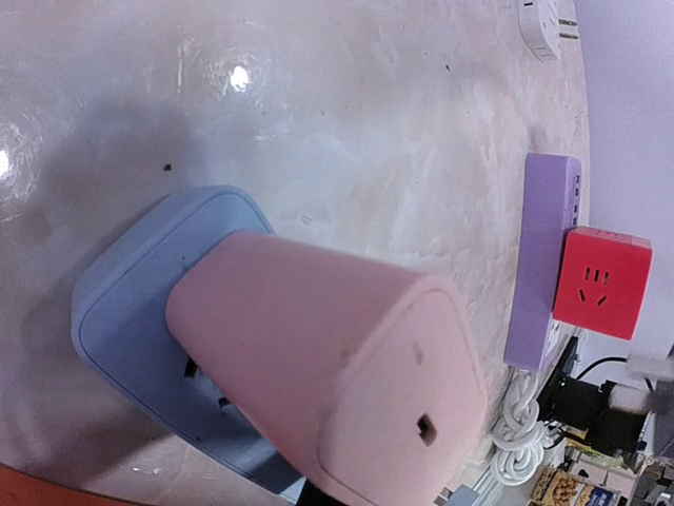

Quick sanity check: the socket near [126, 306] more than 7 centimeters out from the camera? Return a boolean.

false

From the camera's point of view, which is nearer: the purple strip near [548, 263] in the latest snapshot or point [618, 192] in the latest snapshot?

the purple strip near [548, 263] in the latest snapshot

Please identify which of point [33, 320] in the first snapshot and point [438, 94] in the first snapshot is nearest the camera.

point [33, 320] in the first snapshot

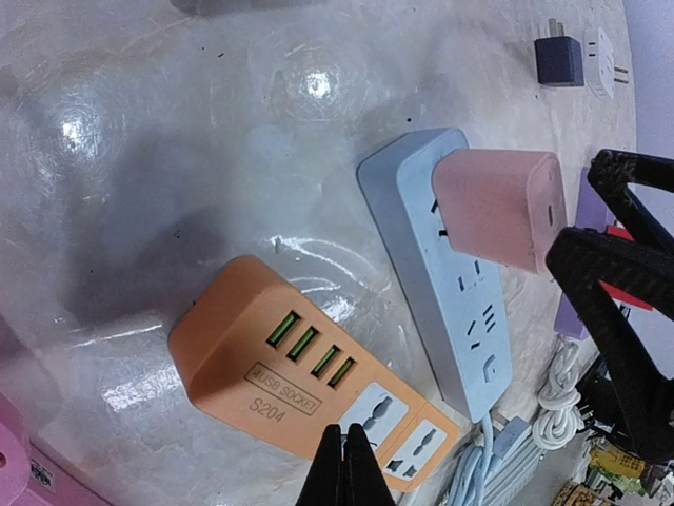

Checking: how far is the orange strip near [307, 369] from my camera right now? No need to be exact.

approximately 12 centimeters

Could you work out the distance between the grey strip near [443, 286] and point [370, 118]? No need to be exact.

approximately 8 centimeters

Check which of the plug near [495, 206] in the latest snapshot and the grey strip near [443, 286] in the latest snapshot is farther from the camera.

the grey strip

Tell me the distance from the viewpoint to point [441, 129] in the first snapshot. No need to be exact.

approximately 15 centimeters

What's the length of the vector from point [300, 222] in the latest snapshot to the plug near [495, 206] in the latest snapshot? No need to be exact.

approximately 7 centimeters

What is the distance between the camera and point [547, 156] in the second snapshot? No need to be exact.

approximately 11 centimeters

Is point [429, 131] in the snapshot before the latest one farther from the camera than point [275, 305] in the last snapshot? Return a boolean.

true

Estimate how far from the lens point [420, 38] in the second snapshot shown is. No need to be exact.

approximately 15 centimeters

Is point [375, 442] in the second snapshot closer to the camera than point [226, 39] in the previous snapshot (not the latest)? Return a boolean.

false

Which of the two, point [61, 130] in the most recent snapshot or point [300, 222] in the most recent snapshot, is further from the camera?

point [300, 222] in the most recent snapshot

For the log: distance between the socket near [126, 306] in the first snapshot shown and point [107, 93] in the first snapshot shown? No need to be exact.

approximately 5 centimeters

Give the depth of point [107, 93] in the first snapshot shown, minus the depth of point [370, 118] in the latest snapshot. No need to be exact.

-8 centimeters

